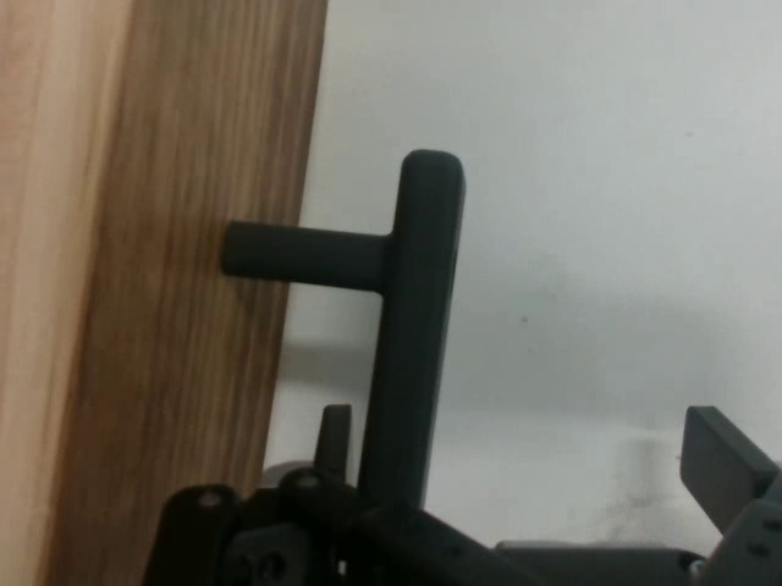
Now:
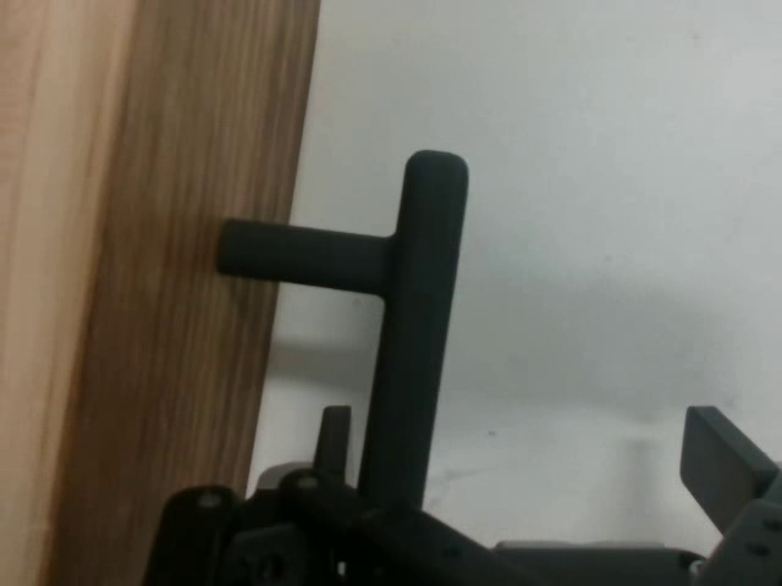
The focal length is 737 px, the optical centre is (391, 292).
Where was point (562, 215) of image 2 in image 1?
[745, 220]
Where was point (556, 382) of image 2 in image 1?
[745, 396]
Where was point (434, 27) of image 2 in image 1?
[600, 30]
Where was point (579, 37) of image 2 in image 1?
[755, 35]
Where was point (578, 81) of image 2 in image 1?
[756, 80]
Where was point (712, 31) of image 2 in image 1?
out of view
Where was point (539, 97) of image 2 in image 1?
[715, 98]
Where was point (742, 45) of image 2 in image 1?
out of view
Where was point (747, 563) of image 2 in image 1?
on the gripper
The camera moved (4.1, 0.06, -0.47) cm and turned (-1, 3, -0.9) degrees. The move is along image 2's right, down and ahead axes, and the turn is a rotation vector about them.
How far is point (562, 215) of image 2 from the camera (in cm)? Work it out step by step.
In image 1: (745, 220)
Lens distortion: small
Without the rotation = (745, 220) rotated by (1, -3, 0.9) degrees = (700, 214)
Disparity in x = 700 - 562 = 138 px
Pixels from centre = 700 - 391 = 309 px
Depth = (focal length × move right - pixels from centre × move ahead) / disparity = (737 × 4.1 - 309 × (-0.47)) / 138 = (3021.7 - (-145.23)) / 138 = 3166.93 / 138 = 22.9 cm
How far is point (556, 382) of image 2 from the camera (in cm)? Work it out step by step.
In image 1: (745, 396)
Lens distortion: small
Without the rotation = (745, 396) rotated by (1, -3, 0.9) degrees = (696, 386)
Disparity in x = 696 - 556 = 140 px
Pixels from centre = 696 - 391 = 305 px
Depth = (focal length × move right - pixels from centre × move ahead) / disparity = (737 × 4.1 - 305 × (-0.47)) / 140 = (3021.7 - (-143.35)) / 140 = 3165.05 / 140 = 22.6 cm
